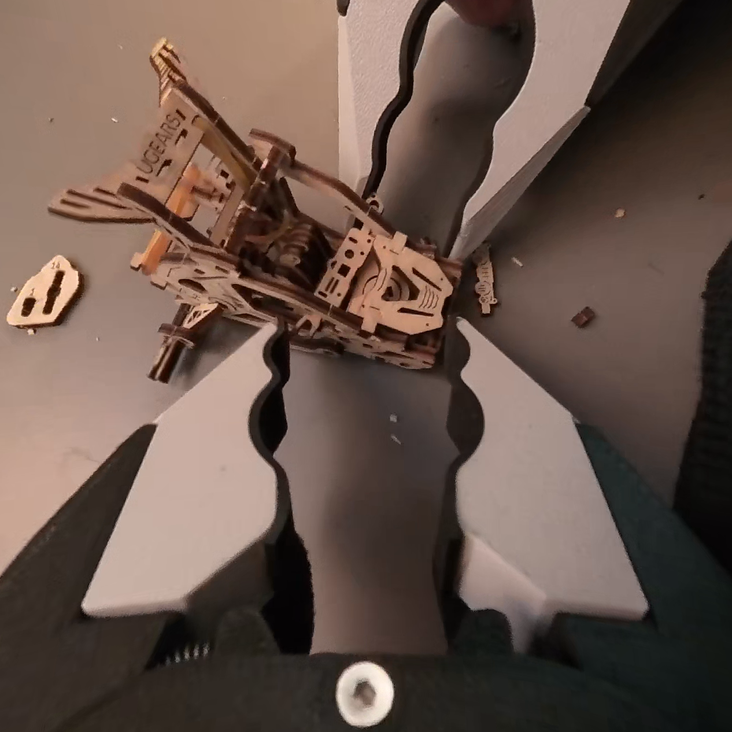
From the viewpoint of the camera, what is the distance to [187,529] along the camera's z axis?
71 mm

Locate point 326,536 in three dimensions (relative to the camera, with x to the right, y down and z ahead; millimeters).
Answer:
(-13, 57, 154)

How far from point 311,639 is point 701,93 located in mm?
259

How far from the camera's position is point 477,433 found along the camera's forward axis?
0.298ft

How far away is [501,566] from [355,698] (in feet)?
0.086

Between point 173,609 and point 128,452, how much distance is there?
0.113 ft

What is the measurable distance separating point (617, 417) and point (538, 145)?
9.3 centimetres

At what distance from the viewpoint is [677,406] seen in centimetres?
16.0

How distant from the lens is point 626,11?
0.121 metres

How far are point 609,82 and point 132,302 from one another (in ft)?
0.577

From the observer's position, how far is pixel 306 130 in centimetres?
20.3

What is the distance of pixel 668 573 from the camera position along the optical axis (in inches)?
2.55

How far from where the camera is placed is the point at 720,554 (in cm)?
11.0

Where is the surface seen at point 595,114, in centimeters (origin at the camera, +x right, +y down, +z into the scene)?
(9.6, -10.5, 19.7)

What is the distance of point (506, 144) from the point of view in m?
0.139

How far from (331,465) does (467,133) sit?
0.485ft

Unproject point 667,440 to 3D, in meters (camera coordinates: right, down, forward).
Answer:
(0.101, 0.025, 0.157)

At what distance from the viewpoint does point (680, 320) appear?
0.554 ft
